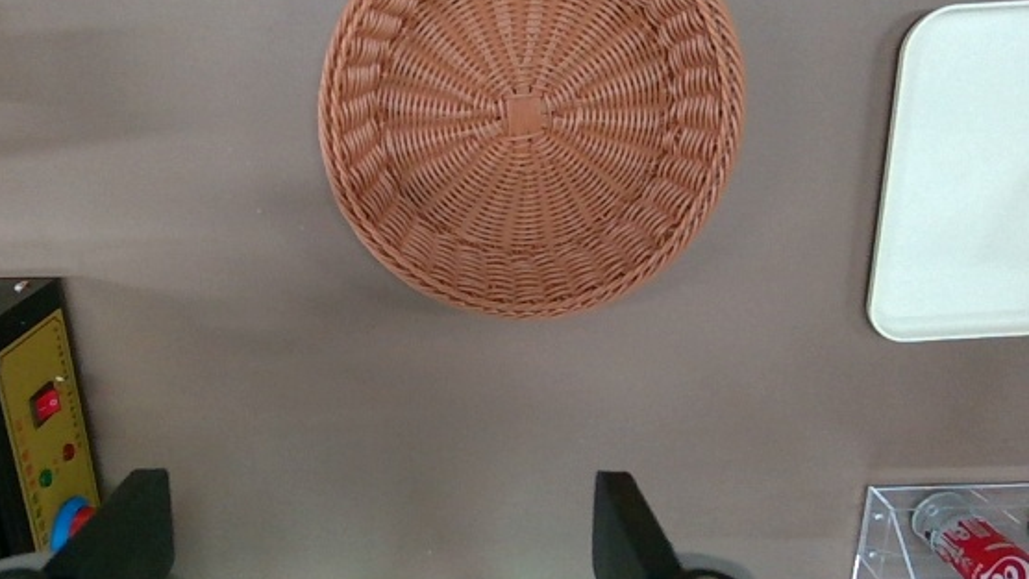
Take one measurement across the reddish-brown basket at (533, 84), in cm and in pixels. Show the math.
Actual size ≈ 28.8 cm
Edges: (321, 103), (741, 103)
Size in the image = 741 - 321 = 420 px
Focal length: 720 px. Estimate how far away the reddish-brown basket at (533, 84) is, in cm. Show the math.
Depth = focal length * actual size / size in the image = 720 * 28.8 / 420 = 49.4 cm
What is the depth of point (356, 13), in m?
0.47
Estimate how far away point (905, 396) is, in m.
0.62
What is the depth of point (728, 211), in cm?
57.1
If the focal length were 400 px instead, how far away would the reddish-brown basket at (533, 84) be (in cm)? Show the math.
Depth = focal length * actual size / size in the image = 400 * 28.8 / 420 = 27.4 cm
